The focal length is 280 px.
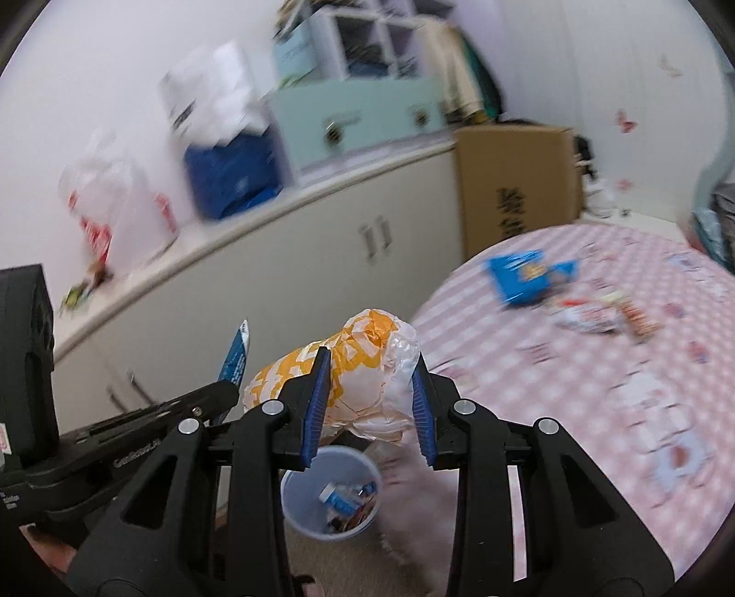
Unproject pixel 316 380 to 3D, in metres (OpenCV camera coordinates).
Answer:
(-0.019, 0.035, 0.095)

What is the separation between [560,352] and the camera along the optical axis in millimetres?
197

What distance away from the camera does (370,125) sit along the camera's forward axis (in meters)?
0.818

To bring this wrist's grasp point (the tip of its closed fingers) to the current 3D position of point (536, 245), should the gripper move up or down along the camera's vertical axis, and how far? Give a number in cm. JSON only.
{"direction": "up", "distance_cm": 8.9}

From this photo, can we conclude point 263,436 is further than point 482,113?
No

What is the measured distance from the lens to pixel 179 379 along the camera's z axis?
0.499 m

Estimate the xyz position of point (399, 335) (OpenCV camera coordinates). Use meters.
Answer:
(0.013, 0.023, 0.123)

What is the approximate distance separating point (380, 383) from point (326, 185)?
2.134 ft

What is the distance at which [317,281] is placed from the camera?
717mm

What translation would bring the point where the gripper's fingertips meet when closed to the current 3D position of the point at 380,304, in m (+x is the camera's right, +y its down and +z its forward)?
(0.033, 0.033, 0.781)

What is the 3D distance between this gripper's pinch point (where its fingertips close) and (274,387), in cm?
5.8

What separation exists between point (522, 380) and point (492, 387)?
0.026 m

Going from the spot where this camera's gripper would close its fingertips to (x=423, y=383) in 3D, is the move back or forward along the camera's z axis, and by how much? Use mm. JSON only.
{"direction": "back", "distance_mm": 35}

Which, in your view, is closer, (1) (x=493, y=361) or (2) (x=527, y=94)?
(1) (x=493, y=361)

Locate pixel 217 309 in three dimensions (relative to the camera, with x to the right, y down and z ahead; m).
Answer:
(-0.323, 0.057, 0.542)

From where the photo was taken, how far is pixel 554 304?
24.6cm

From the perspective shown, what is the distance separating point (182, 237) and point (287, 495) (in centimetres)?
71.9

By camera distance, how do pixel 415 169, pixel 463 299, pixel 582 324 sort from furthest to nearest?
pixel 415 169, pixel 463 299, pixel 582 324

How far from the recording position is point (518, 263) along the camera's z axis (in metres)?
0.276

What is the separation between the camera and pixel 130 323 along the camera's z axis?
1.321 feet

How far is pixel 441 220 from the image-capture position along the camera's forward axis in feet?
3.426

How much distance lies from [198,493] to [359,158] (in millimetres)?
901

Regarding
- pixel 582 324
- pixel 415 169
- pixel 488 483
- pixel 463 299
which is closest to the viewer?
pixel 488 483

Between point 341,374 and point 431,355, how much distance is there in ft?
0.461

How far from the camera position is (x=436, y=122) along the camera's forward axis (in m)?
1.015

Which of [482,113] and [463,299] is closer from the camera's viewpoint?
[463,299]

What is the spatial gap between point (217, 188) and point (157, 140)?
399 mm
